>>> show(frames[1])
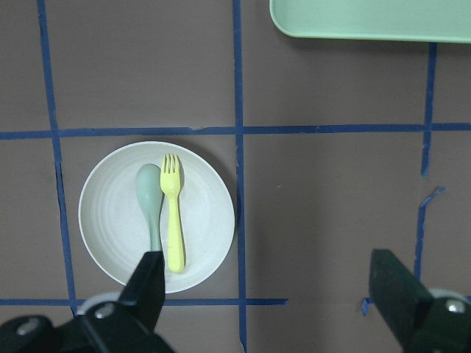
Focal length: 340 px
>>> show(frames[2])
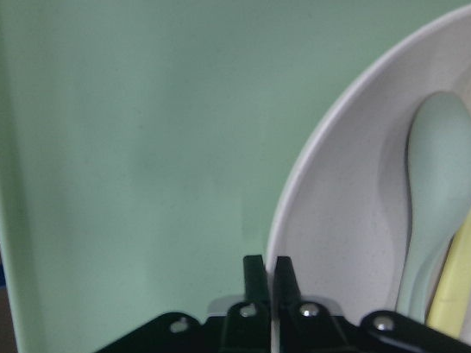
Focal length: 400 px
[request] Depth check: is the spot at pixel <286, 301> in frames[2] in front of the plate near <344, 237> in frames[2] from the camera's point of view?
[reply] yes
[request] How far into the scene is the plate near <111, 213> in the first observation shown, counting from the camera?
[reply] 0.455m
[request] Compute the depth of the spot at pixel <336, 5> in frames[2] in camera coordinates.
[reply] 0.159m
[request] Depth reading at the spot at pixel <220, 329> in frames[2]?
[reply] 0.111m
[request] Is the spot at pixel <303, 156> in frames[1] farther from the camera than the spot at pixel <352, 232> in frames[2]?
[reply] yes
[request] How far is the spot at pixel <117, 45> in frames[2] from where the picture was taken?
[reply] 0.141m
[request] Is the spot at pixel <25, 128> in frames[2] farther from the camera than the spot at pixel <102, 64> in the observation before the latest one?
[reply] no
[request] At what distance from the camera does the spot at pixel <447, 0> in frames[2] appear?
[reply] 0.175m
